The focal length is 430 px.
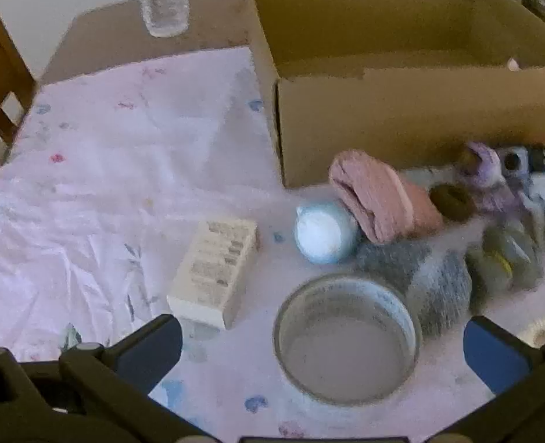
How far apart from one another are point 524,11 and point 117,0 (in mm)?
1334

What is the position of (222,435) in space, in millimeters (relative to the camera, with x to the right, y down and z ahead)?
(-33, 128, 237)

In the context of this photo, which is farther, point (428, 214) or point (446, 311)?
point (428, 214)

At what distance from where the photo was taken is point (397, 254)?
0.884 ft

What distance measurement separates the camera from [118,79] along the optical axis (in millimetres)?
494

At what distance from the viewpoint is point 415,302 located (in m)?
0.248

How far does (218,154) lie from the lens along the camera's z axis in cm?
39.3

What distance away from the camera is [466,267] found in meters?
0.260

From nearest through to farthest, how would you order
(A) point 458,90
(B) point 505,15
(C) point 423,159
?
(A) point 458,90 < (C) point 423,159 < (B) point 505,15

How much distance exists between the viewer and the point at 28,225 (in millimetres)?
356

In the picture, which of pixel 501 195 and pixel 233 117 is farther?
pixel 233 117

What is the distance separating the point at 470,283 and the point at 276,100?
17.9 cm

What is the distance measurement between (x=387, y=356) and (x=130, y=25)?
62.3 centimetres

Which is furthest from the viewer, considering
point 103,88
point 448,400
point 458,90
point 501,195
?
point 103,88

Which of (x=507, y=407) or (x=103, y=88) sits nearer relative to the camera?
(x=507, y=407)

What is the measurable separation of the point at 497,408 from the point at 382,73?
0.836 feet

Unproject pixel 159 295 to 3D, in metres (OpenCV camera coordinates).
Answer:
(-0.082, 0.053, 0.303)

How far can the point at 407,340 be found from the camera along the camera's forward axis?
24.0 centimetres

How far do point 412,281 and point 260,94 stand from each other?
0.282 meters

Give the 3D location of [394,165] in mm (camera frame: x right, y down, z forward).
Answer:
(103, -48, 356)

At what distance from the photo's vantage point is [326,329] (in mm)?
278

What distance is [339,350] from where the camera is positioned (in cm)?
26.8

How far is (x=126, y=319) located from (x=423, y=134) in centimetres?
26.8
